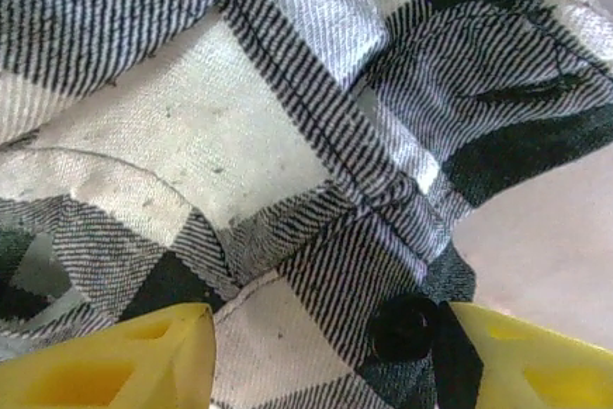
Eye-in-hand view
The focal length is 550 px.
[INFO] Euclidean distance to the crumpled cuff at (295,347) from fingertips: 6 millimetres
